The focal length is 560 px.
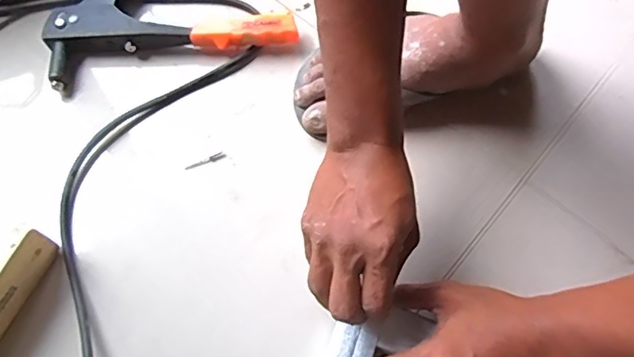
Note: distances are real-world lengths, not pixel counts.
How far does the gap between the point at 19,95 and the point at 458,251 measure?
2.202ft

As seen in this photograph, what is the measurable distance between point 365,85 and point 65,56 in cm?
32.8

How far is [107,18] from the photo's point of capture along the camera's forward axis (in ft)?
1.798

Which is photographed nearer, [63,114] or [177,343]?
[177,343]

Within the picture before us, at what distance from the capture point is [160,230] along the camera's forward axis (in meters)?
0.489

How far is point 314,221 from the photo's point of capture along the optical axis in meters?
0.402

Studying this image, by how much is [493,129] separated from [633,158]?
13.4cm

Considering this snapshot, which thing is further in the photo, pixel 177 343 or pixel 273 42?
pixel 273 42

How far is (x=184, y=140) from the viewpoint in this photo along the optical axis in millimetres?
522

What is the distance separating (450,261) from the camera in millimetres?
486

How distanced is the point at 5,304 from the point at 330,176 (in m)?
0.271

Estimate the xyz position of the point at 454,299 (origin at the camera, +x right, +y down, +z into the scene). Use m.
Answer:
(0.103, 0.090, 0.419)

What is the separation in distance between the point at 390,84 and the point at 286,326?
21.2 cm

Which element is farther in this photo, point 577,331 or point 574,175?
point 574,175

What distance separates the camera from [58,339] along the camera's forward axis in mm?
451

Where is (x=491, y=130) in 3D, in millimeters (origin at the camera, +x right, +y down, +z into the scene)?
(170, -47, 537)

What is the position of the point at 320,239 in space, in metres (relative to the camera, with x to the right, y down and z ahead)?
(0.003, 0.043, 0.392)

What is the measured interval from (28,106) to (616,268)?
792 millimetres

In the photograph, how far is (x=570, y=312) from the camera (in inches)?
14.46

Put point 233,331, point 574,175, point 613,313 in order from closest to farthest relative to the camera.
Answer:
1. point 613,313
2. point 233,331
3. point 574,175

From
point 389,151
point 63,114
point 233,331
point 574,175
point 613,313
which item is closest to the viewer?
point 613,313

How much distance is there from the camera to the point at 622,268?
473 millimetres

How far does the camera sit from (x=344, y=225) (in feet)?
1.259
